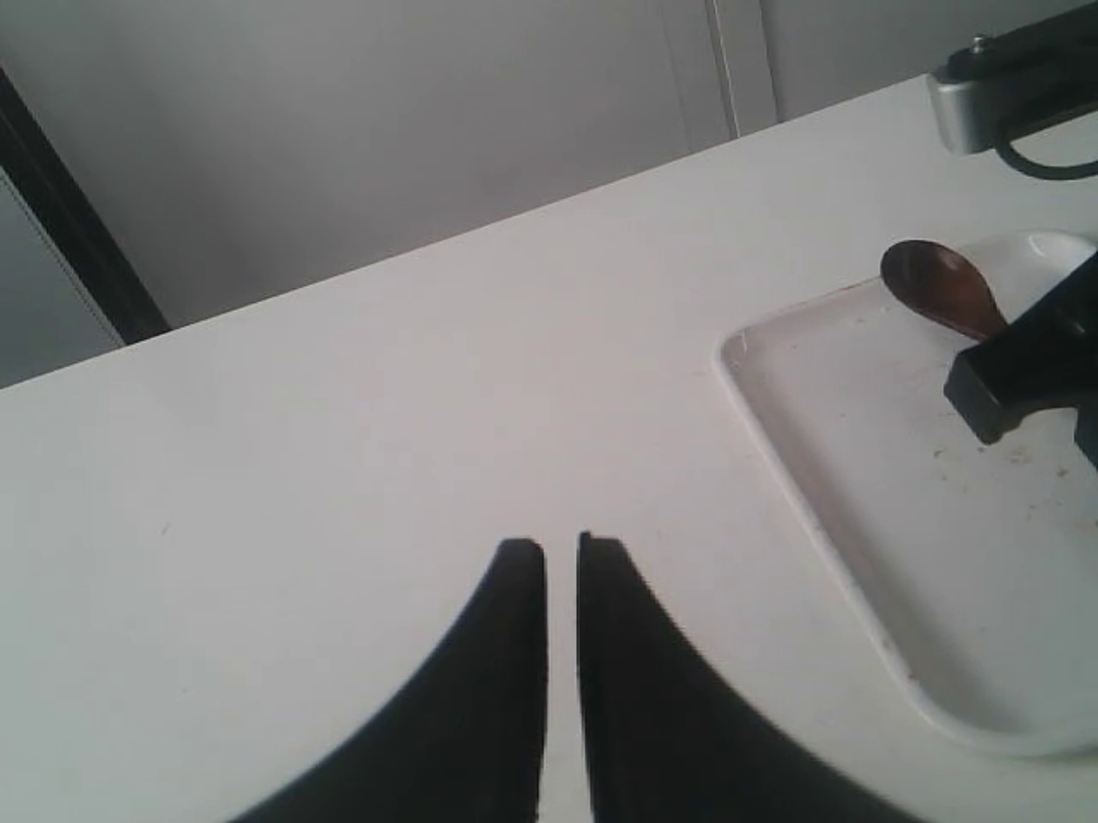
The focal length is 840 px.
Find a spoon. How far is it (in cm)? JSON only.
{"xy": [923, 273], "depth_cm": 41.8}
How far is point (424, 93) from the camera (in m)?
0.854
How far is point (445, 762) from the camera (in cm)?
6.5
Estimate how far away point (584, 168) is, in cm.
95.8
